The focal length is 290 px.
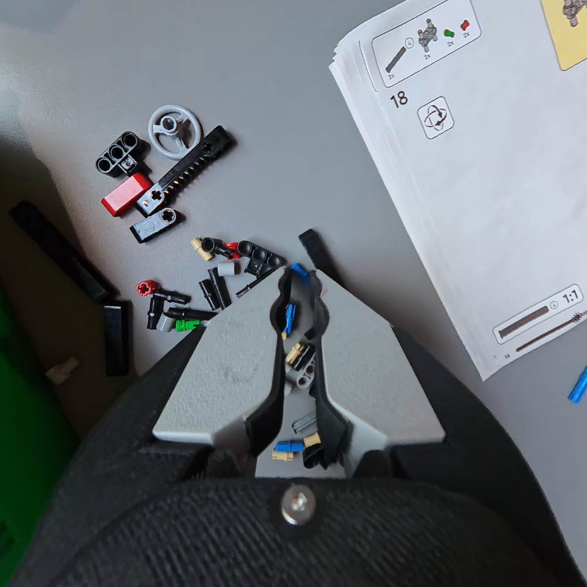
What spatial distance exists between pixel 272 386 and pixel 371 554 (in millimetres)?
39

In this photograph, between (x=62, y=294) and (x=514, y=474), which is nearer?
(x=514, y=474)

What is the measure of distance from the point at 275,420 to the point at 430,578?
0.140ft

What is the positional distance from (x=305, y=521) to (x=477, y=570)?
0.085ft

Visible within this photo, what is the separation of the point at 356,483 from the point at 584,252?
7.84 inches

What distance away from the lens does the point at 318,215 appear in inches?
6.06

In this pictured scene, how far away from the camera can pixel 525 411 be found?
181 millimetres

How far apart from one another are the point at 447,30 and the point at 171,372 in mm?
195

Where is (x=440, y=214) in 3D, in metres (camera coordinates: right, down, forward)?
(0.080, -0.043, 0.157)

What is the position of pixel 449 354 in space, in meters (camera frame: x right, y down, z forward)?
(0.093, 0.036, 0.171)

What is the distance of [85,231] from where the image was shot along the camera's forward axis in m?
0.147

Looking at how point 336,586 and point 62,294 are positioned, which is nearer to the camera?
point 336,586

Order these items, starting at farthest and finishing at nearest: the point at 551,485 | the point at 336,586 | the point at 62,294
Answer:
the point at 551,485, the point at 62,294, the point at 336,586

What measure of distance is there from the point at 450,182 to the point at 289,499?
16.4cm

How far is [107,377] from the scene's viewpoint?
0.515 feet

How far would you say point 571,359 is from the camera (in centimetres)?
17.7

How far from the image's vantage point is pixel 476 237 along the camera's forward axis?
16.0cm

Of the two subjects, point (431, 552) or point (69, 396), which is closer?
point (431, 552)

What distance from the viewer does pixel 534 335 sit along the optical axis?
169 millimetres

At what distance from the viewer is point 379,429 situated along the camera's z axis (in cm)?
6.4

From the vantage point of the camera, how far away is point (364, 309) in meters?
0.102

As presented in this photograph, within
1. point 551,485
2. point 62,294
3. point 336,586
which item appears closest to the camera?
point 336,586

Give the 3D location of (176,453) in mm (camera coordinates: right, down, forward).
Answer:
(-24, 33, 61)
